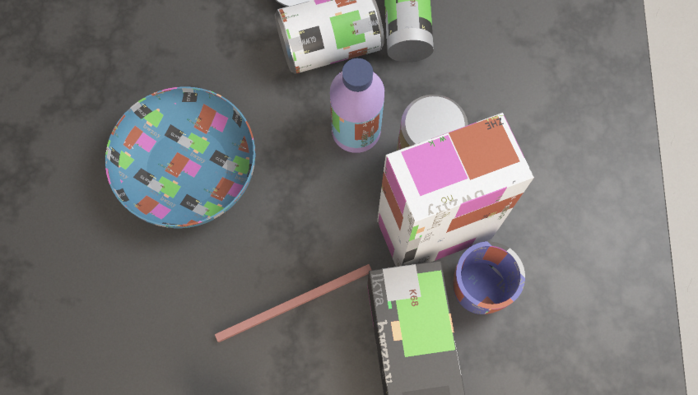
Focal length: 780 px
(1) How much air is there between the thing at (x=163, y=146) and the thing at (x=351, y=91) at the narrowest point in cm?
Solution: 9cm.
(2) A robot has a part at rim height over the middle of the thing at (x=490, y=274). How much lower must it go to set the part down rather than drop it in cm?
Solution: 6cm.
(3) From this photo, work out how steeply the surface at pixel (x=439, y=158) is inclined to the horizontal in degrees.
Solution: 0 deg.
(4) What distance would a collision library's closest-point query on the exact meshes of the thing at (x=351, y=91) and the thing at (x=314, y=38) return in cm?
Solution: 5cm.
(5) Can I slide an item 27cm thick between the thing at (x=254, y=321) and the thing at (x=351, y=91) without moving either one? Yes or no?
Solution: No.
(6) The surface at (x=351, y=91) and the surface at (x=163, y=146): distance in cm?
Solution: 24cm.
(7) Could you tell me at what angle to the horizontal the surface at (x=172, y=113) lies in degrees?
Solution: 33 deg.
